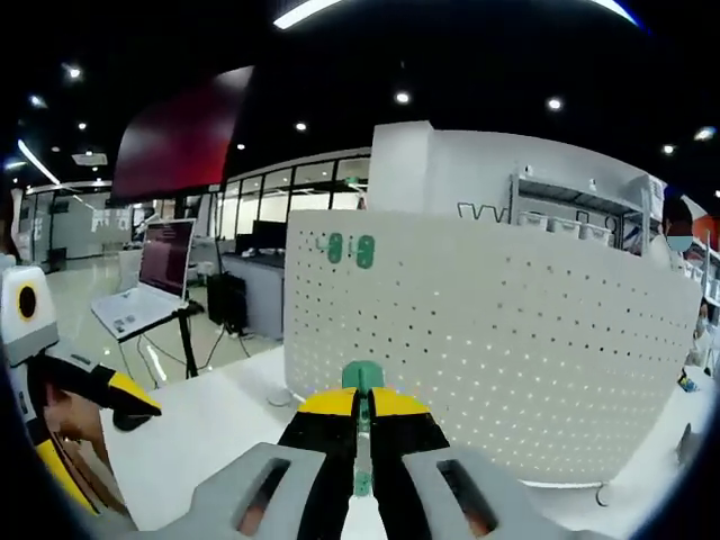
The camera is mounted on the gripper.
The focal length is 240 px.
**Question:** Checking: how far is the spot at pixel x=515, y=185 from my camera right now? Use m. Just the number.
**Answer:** 1.607

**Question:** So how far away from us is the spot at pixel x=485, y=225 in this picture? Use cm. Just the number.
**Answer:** 23.6

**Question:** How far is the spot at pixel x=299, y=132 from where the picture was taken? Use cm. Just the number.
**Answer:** 346.7

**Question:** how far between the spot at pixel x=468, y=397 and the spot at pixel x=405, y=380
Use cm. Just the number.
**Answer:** 9.2

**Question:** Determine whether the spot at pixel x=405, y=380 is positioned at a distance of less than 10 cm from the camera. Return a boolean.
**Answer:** false

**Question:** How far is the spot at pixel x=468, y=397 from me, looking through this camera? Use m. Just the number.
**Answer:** 0.260

